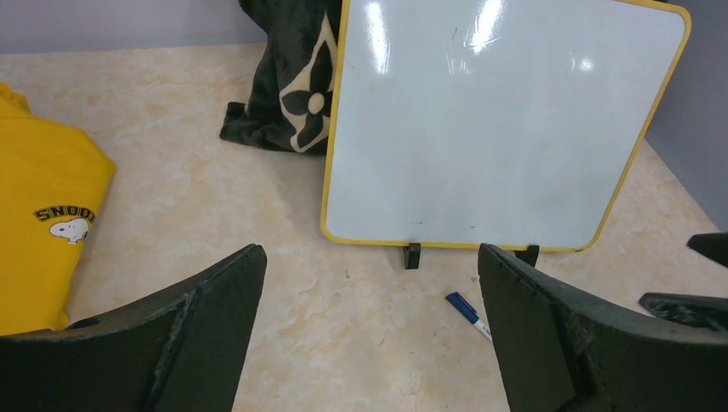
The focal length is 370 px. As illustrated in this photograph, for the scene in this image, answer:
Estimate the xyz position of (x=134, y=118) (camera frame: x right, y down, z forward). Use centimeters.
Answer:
(-29.4, -11.0, 45.8)

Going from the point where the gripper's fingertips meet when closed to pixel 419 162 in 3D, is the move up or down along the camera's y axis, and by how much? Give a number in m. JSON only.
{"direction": "up", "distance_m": 0.064}

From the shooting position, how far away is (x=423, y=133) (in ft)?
1.207

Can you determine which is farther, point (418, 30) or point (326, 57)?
point (326, 57)

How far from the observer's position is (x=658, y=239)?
54.6 cm

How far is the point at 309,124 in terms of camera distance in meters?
0.419

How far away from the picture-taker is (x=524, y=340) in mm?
104

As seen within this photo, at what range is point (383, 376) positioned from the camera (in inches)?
14.75

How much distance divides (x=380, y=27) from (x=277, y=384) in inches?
13.42

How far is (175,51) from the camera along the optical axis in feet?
1.723

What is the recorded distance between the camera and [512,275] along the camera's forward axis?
0.385 ft

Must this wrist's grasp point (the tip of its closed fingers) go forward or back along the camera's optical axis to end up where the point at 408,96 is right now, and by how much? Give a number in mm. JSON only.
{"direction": "forward", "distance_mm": 201}

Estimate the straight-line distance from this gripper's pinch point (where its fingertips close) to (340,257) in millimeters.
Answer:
282

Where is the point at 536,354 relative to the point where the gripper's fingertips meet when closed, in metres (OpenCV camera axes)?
(0.044, 0.019, -0.053)

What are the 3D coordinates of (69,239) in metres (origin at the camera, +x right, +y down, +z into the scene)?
(-0.278, 0.031, 0.338)

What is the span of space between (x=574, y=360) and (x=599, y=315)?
11 millimetres

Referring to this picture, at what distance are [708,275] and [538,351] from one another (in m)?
0.630

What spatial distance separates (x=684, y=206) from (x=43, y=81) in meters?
0.939

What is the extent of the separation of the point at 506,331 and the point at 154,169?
1.437 ft

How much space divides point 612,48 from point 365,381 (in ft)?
1.347

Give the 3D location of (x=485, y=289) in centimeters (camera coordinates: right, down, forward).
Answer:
(4.4, 3.2, 14.2)

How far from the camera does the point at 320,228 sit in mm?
398

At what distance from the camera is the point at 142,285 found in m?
0.368

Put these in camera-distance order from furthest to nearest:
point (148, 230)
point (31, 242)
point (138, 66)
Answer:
point (138, 66) > point (148, 230) > point (31, 242)

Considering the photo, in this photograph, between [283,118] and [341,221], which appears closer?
[341,221]

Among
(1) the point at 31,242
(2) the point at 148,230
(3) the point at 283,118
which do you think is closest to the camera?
(1) the point at 31,242

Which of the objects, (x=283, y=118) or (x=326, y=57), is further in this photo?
(x=283, y=118)
